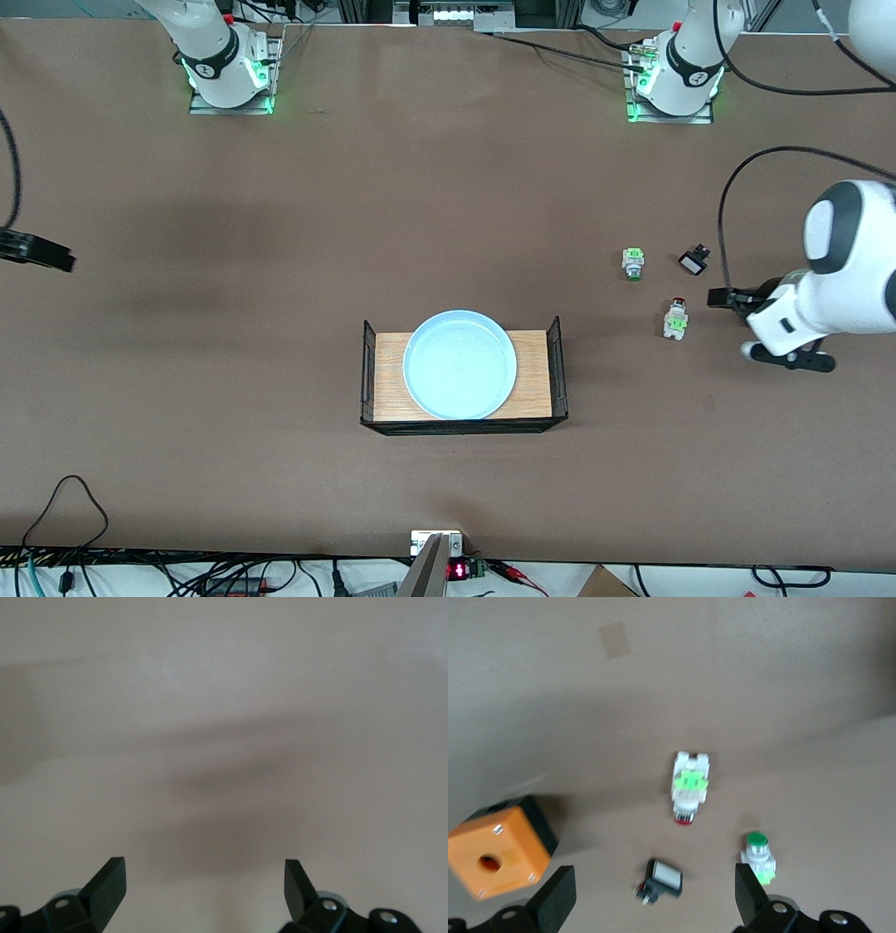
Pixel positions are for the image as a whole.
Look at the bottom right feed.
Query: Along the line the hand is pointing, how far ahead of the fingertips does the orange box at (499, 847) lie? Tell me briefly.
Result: 9.7 cm or so.
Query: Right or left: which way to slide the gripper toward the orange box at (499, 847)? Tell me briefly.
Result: Confirmed: left.
